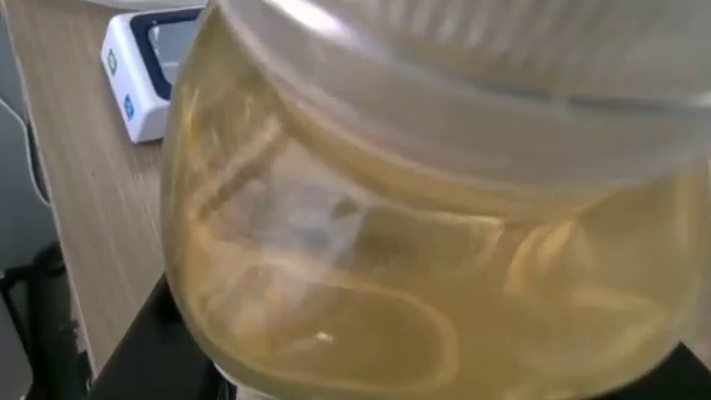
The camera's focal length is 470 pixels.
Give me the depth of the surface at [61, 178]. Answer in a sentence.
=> From the lens, the surface at [61, 178] is about 347 millimeters away.
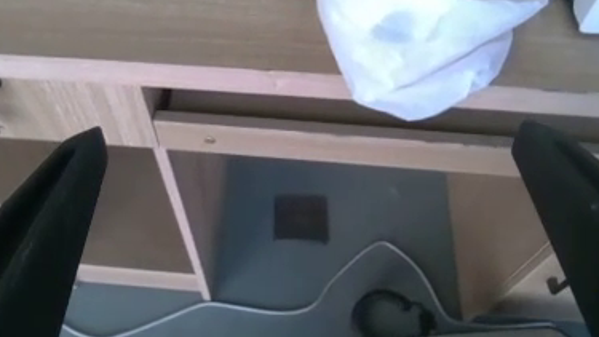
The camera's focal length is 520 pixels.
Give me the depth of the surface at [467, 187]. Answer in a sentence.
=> From the lens, the surface at [467, 187] is about 1065 millimeters away.
